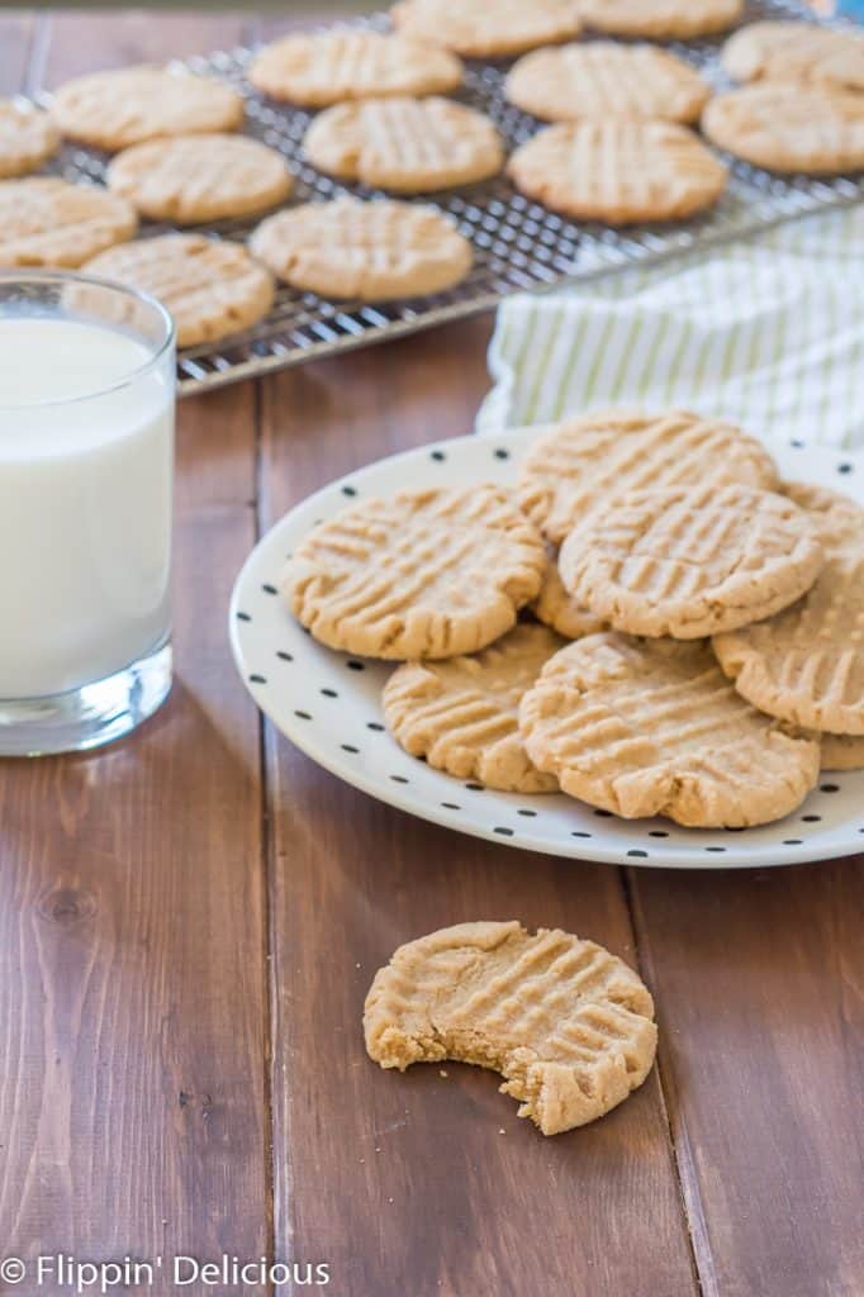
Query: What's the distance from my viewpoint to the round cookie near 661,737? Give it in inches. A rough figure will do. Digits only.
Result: 24
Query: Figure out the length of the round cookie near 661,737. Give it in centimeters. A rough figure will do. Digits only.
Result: 7
